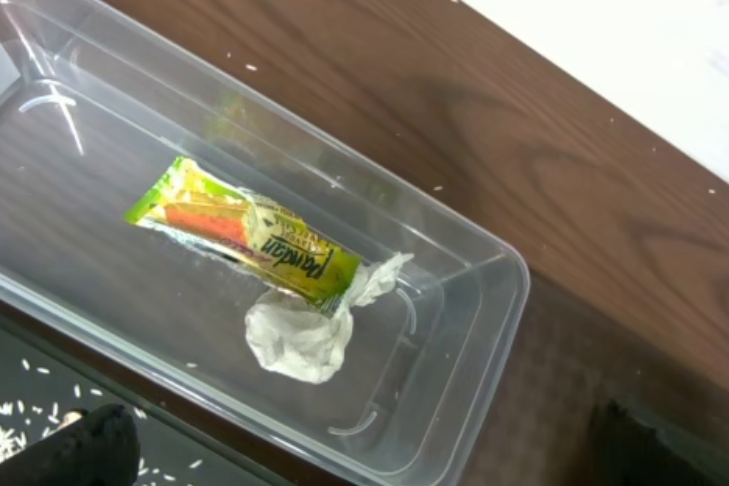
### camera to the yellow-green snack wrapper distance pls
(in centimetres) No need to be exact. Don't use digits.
thirty centimetres

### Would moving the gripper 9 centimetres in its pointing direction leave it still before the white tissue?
yes

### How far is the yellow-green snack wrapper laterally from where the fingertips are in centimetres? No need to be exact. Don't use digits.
left: seven centimetres

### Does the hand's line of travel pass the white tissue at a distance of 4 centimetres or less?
no

